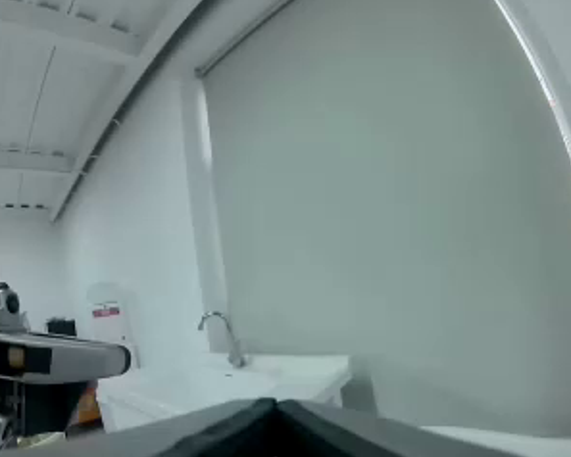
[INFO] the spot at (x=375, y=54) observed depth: 112cm
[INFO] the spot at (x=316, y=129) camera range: 128cm
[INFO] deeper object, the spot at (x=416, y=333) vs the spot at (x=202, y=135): the spot at (x=202, y=135)
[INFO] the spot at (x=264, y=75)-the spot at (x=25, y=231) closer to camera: the spot at (x=264, y=75)
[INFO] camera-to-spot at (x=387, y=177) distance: 108cm
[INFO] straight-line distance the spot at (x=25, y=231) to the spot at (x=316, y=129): 477cm
